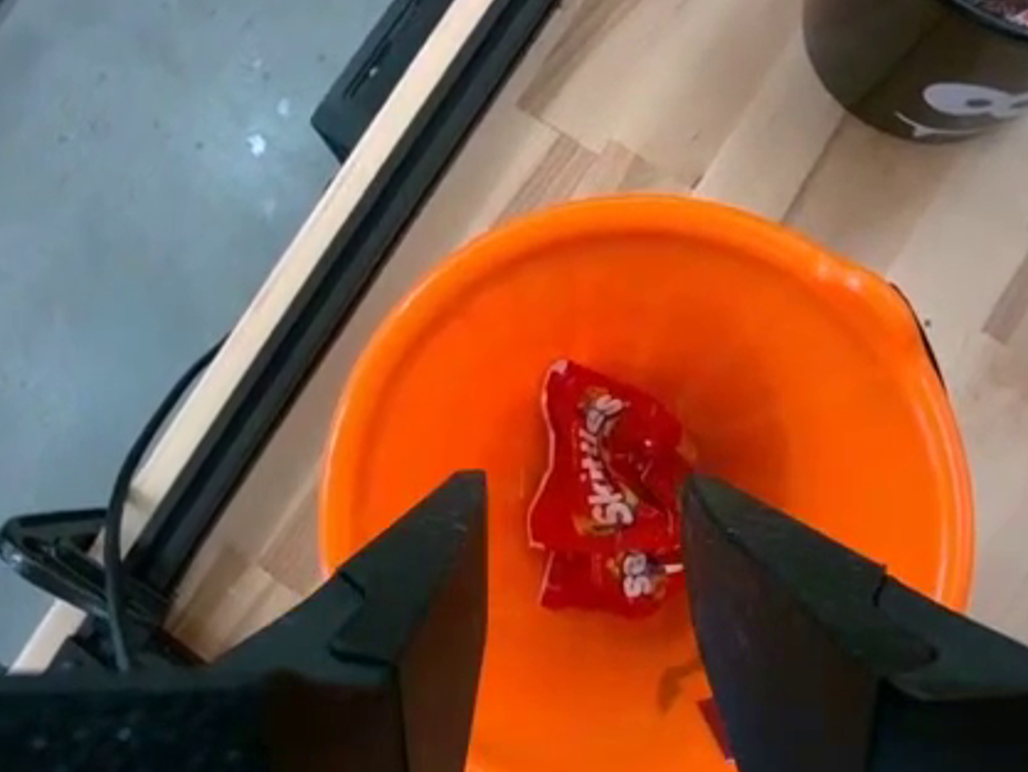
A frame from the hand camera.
Of the red candy bag at (602, 509) and the orange bucket, the camera is closer to the orange bucket.
A gripper closing on the red candy bag at (602, 509) needs an opening of about 5.4 cm.
